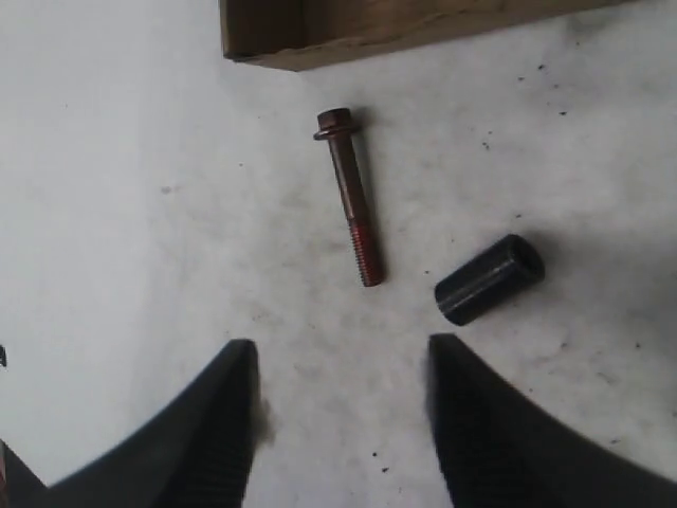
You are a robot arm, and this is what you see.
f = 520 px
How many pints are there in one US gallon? Eight pints
What's the camera's distance to the spot at (209, 212)? Report lengths in m. 0.292
What's the spatial distance between the loose bolt at (349, 197) and the spot at (209, 212)? Report lengths in m. 0.111
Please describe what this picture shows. A flanged bolt and a short black cylinder lie on a pale, speckled surface, with part of a brown box at the top and two dark gripper fingers at the bottom.
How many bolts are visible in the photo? One bolt
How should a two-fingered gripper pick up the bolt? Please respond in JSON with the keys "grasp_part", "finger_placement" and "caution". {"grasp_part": "the smooth part of the shank", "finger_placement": "one finger on each side, closing across the shank", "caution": "avoid gripping the threads"}
Compute the depth of the loose black sleeve at (488, 279) in camera coordinates. Report lengths in m. 0.167
